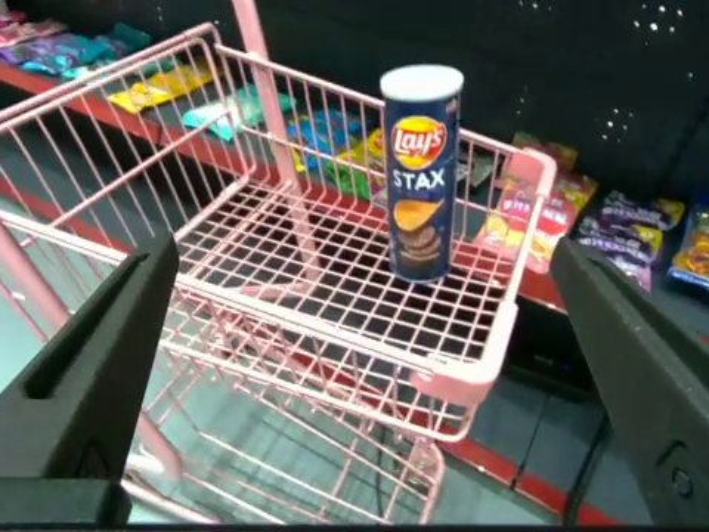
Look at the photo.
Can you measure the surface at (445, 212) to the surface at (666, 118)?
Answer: Around 520 mm.
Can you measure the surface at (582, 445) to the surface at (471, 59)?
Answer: Around 740 mm.
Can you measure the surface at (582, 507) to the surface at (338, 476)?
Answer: Around 441 mm.
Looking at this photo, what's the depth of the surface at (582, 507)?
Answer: Around 848 mm.
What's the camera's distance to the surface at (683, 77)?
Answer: Around 721 mm.
